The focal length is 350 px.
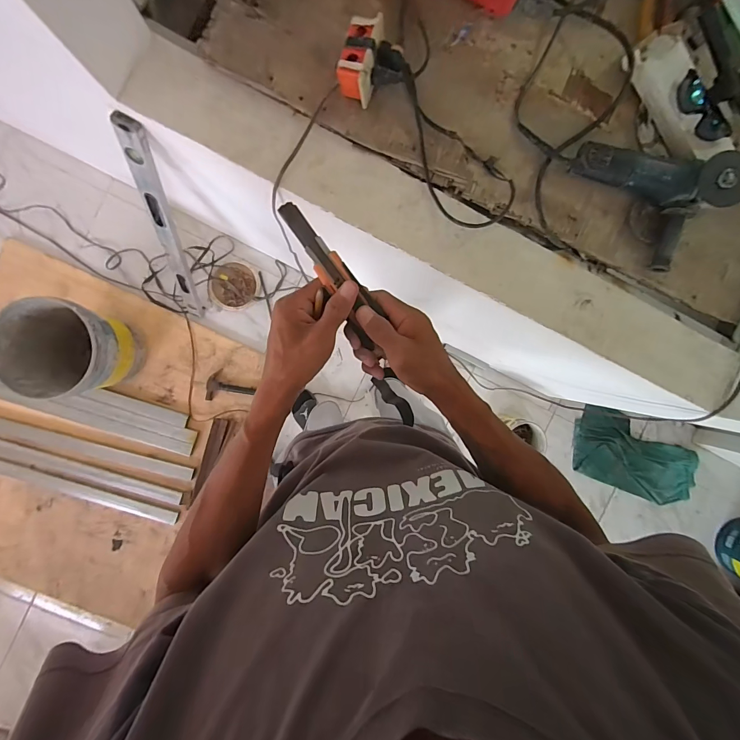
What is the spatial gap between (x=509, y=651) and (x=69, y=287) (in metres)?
1.684

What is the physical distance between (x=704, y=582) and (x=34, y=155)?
2014 millimetres

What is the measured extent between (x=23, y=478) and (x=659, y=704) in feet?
6.040

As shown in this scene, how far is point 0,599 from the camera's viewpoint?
1.338 metres

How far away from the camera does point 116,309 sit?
4.324 feet

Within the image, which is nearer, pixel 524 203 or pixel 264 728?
pixel 264 728

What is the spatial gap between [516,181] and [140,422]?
4.789 ft

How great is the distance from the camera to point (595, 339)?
725 millimetres

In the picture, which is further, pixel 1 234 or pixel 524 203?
pixel 1 234

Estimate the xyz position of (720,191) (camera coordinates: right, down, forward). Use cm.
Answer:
(62.4, -31.8, 62.8)

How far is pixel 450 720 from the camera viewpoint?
0.165 metres

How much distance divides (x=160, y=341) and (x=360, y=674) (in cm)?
139.8

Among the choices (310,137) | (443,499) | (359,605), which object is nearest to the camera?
(359,605)

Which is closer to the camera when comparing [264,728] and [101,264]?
[264,728]

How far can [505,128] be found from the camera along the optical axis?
0.680 metres

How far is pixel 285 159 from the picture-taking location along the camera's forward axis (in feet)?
2.189

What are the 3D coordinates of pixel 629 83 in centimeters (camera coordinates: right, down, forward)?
(47.9, -52.7, 65.0)

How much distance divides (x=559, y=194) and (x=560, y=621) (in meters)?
0.733

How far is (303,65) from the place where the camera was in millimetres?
640

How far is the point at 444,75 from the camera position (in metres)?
0.653

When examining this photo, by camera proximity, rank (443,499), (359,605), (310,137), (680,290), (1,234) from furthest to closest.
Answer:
(1,234)
(680,290)
(310,137)
(443,499)
(359,605)

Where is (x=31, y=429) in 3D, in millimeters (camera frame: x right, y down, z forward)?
(-1285, 224, 1339)

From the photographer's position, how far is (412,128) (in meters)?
0.658
